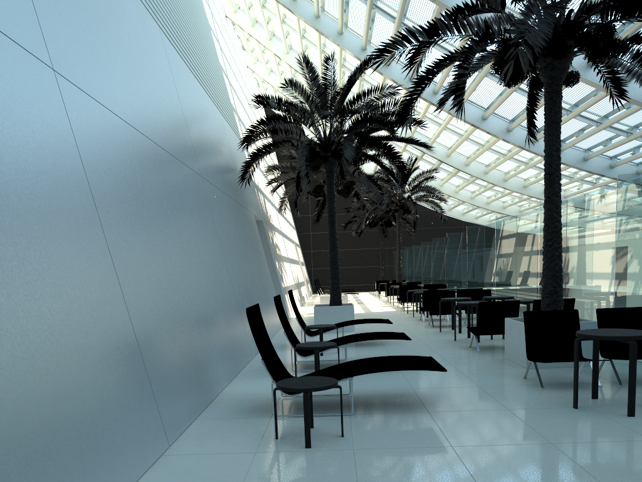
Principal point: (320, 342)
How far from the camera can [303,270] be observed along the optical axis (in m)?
34.2

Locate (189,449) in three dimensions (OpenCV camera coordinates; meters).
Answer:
(-1.15, 0.93, 4.78)

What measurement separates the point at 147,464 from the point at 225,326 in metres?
4.17

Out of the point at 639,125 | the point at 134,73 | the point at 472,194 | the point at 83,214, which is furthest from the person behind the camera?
the point at 472,194

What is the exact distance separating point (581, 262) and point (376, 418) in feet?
20.7

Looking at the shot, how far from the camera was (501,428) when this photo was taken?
16.4ft

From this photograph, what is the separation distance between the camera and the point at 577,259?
991 cm

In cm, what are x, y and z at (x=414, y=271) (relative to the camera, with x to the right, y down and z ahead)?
(466, -357, 2733)

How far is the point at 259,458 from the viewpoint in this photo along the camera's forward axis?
4.46 m

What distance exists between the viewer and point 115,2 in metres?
6.83

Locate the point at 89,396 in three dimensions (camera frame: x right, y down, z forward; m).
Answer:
(-1.56, 0.36, 3.67)

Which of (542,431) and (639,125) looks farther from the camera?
(639,125)

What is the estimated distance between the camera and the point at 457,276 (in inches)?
744

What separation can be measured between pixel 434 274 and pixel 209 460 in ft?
60.6

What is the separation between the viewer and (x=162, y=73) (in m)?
8.46

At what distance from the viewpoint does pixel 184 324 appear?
6246 millimetres

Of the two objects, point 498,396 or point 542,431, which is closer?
point 542,431

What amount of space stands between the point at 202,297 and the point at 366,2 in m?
12.9

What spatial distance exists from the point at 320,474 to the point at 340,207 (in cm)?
3533

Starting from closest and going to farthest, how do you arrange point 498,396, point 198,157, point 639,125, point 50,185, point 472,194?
point 50,185, point 498,396, point 198,157, point 639,125, point 472,194

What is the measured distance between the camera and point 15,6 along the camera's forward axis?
4085 mm

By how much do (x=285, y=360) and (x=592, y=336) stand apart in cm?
525

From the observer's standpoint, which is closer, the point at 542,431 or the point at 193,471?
the point at 193,471
